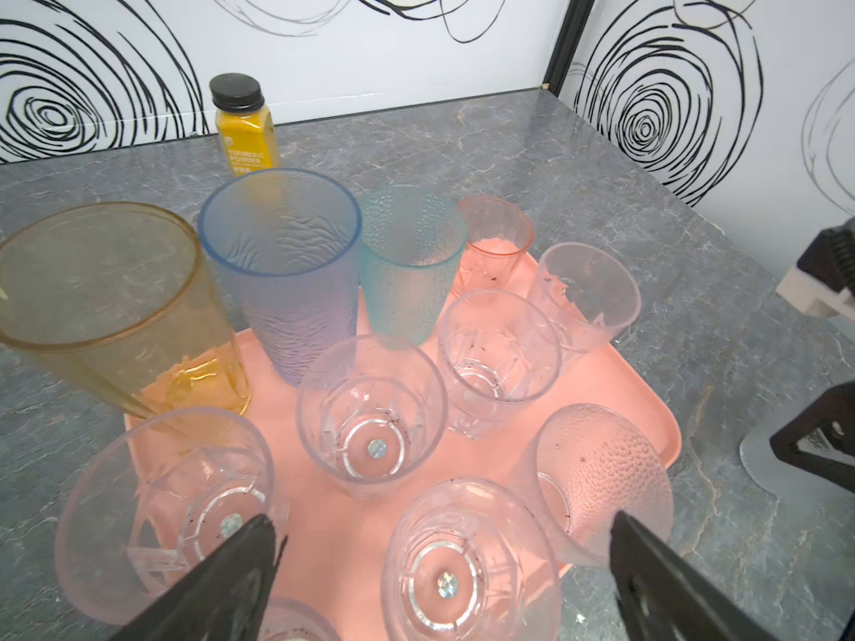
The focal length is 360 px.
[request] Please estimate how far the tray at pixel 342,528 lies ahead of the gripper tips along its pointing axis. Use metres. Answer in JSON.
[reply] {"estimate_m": 0.100}
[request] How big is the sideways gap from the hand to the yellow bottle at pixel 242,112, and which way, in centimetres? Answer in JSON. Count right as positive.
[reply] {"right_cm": -18.0}
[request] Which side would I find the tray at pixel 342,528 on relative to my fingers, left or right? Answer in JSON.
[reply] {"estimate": "left"}
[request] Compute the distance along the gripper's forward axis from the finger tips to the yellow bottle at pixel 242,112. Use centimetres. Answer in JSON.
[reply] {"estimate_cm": 31.5}
